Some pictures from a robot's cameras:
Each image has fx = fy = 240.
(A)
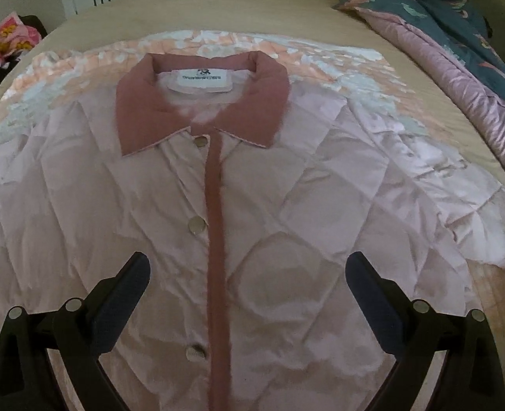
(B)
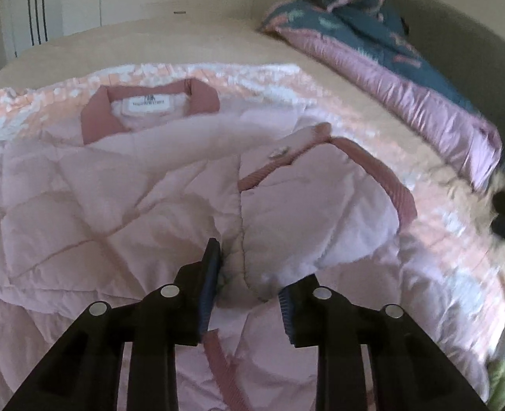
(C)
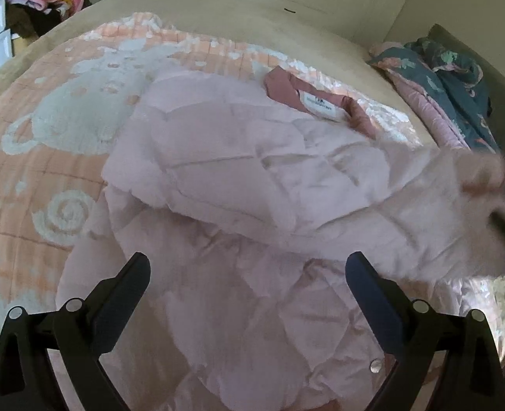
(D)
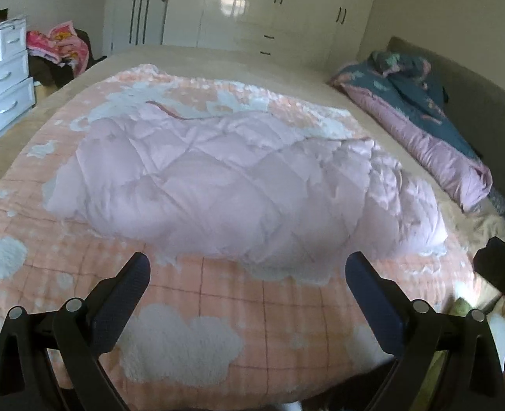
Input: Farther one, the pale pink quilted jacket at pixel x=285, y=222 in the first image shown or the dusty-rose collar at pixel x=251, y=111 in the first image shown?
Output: the dusty-rose collar
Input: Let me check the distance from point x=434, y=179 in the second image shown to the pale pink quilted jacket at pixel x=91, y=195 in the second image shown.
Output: about 58.6 centimetres
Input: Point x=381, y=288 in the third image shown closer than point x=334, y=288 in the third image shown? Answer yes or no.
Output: yes
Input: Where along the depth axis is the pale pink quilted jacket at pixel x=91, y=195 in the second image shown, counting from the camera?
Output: about 19.1 centimetres
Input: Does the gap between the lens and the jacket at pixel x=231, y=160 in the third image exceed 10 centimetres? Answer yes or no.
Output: yes
